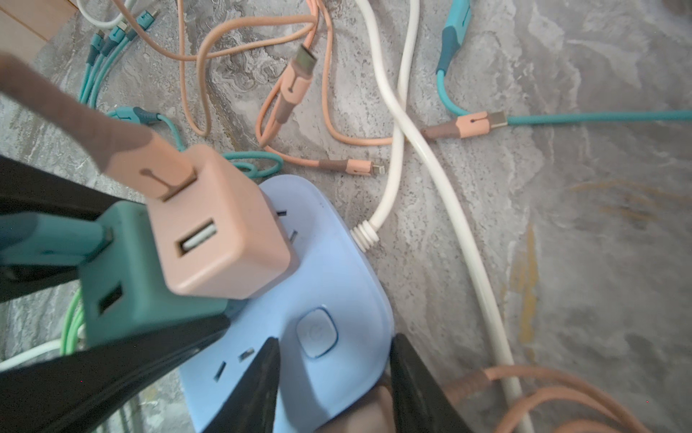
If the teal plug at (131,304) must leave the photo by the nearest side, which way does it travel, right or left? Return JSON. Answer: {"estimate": "left"}
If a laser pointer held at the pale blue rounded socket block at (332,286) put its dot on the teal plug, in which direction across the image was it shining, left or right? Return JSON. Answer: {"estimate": "left"}
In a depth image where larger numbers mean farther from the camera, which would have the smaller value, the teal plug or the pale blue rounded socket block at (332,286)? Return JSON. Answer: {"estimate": "the teal plug"}
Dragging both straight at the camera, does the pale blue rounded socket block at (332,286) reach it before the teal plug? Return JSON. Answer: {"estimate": "no"}
